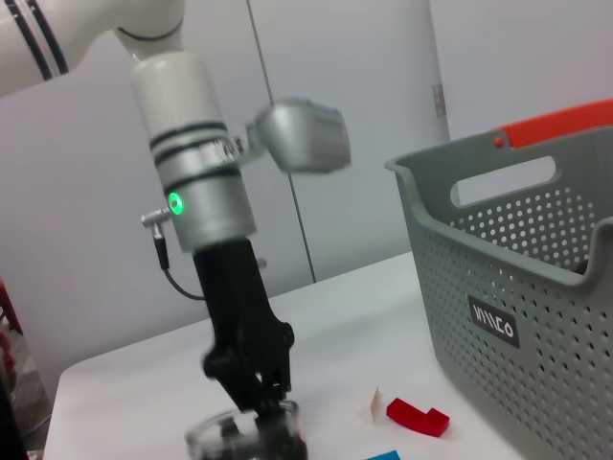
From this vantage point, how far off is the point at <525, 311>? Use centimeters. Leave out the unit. 34.3
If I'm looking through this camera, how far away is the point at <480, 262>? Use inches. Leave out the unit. 14.9
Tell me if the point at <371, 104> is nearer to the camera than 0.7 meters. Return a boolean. False
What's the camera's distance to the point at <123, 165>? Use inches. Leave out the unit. 31.6
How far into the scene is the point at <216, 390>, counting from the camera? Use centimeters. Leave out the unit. 62.3
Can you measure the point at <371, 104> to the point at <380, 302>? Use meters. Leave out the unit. 0.306
